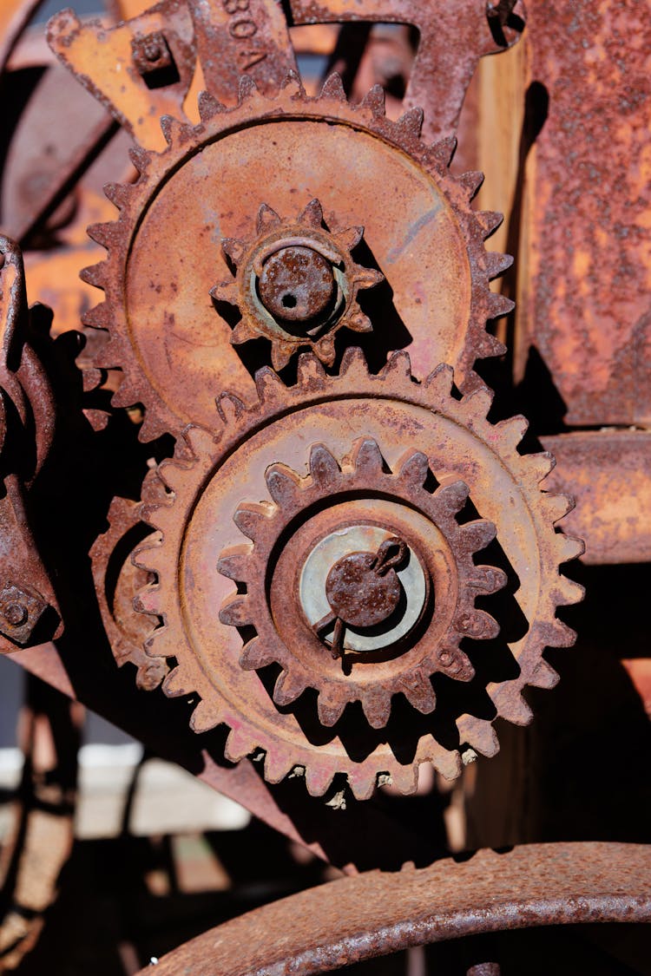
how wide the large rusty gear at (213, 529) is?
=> Approximately 22.8 cm.
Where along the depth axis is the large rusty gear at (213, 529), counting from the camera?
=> 69.2 cm.
